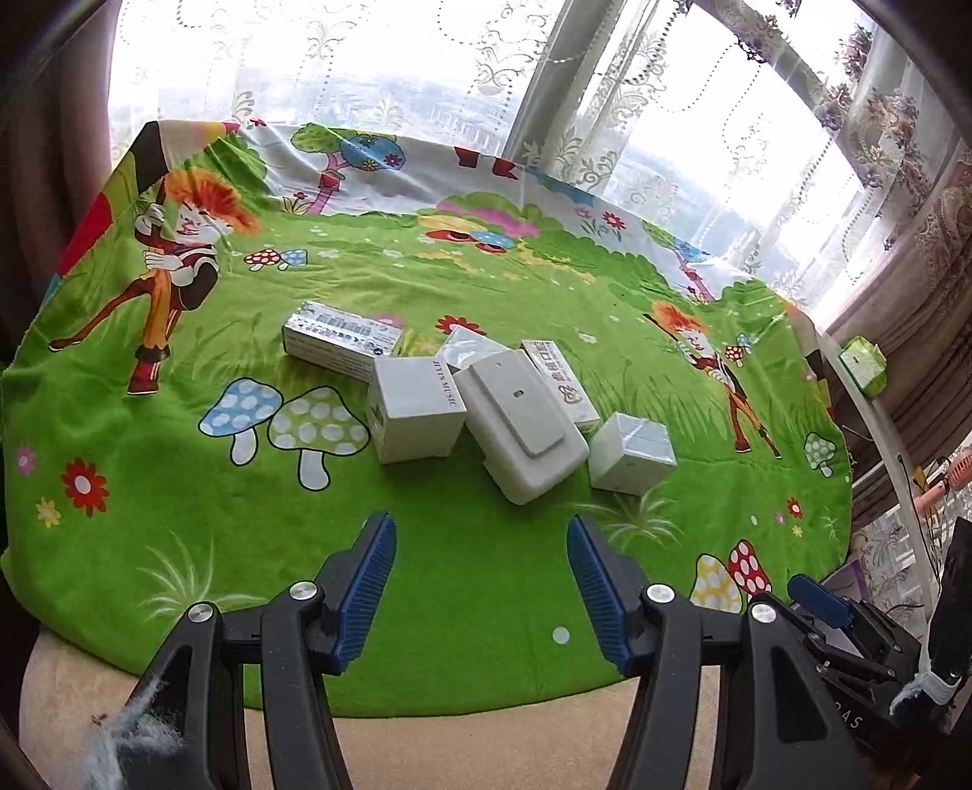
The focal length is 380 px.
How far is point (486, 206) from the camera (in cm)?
46.5
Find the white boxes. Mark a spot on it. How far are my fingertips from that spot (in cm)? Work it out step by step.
Where the fingertips would meet: pixel (478, 517), depth: about 13.1 cm
White boxes: pixel (486, 395), depth: about 20.5 cm
Ahead = object depth - fingertip depth = 20.5 - 13.1 = 7.4 cm
Right of the fingertips: about 0.5 cm
Down from the fingertips: about -4.8 cm
Straight-line distance = sqrt(ahead^2 + right^2 + down^2) = sqrt(7.4^2 + 0.5^2 + (-4.8)^2) = 8.8 cm
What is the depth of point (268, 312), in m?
0.239
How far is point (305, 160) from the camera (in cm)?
36.1
